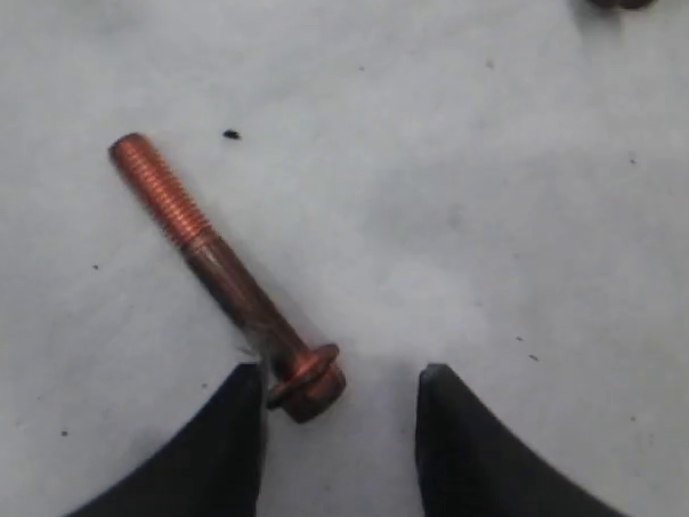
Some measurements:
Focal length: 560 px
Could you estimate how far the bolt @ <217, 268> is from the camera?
0.12 meters, roughly.

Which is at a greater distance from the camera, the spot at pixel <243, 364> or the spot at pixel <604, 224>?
The spot at pixel <604, 224>, by depth.

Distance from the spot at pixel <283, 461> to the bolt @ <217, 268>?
0.05 meters or so.

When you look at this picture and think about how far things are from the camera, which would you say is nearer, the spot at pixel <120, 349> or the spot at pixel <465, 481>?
The spot at pixel <465, 481> is in front.

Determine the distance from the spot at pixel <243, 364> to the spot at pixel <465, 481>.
I'd say 0.04 meters.

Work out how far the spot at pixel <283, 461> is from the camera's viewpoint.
Looks like 0.14 meters.

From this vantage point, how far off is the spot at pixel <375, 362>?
The spot at pixel <375, 362> sits about 0.14 meters away.

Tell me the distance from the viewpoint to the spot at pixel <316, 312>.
About 0.14 meters from the camera.

